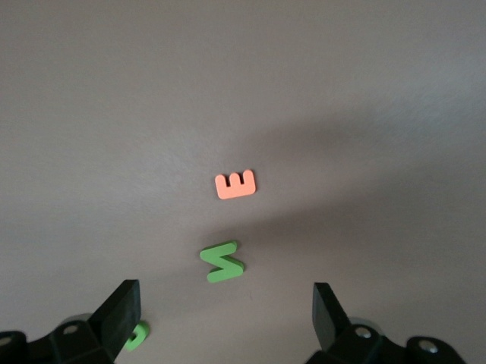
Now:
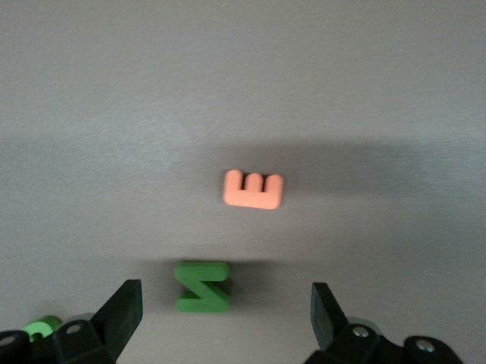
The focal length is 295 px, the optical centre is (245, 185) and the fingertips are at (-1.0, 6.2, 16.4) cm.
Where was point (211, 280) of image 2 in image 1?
[226, 254]
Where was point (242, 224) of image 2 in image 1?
[236, 210]
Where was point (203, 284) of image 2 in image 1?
[222, 258]
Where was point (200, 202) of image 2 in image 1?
[204, 203]
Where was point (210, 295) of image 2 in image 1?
[229, 264]
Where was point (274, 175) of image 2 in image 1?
[247, 171]
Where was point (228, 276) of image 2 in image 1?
[238, 248]
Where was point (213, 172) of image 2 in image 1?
[206, 181]
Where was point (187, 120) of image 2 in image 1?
[178, 151]
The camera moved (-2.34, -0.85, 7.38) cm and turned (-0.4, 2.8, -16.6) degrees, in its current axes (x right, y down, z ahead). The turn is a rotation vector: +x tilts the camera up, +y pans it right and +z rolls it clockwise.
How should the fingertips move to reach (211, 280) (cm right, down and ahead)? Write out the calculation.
In image 1: (226, 254)
Lens distortion: small
Without the rotation = (226, 254) rotated by (0.4, -2.8, 16.6) degrees = (193, 242)
Parallax in y = 242 - 280 = -38 px
Pixels from centre = 242 - 185 = 57 px
Depth = (focal length · move down - pixels from centre · move ahead) / parallax = (295 · (-0.85) - 57 · 7.38) / (-38) = (-250.75 - 420.66) / (-38) = -671.41 / (-38) = 17.7 cm
Right of the camera = (x - centre x) · depth / focal length = (211 - 245) · 17.7 / 295 = -2.0 cm
Down from the camera = (y - centre y) · depth / focal length = (280 - 185) · 17.7 / 295 = 5.7 cm
From the fingertips = (right, down, depth) - fingertips = (-2.0, 5.7, 17.7) - (-1.0, 6.2, 16.4) = (-1.0, -0.5, 1.3) cm
Between the fingers? maybe
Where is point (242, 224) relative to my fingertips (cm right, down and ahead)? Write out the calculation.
In image 1: (236, 210)
Lens distortion: small
Without the rotation = (236, 210) rotated by (0.4, -2.8, 16.6) degrees = (215, 202)
Parallax in x = 215 - 242 = -27 px
Pixels from centre = 215 - 245 = -30 px
Depth = (focal length · move right - pixels from centre · move ahead) / parallax = (295 · (-2.34) - (-30) · 7.38) / (-27) = (-690.3 - (-221.4)) / (-27) = -468.9 / (-27) = 17.4 cm
Right of the camera = (x - centre x) · depth / focal length = (242 - 245) · 17.4 / 295 = -0.2 cm
Down from the camera = (y - centre y) · depth / focal length = (224 - 185) · 17.4 / 295 = 2.3 cm
From the fingertips = (right, down, depth) - fingertips = (-0.2, 2.3, 17.4) - (-1.0, 6.2, 16.4) = (0.8, -3.9, 1.0) cm
Between the fingers? no
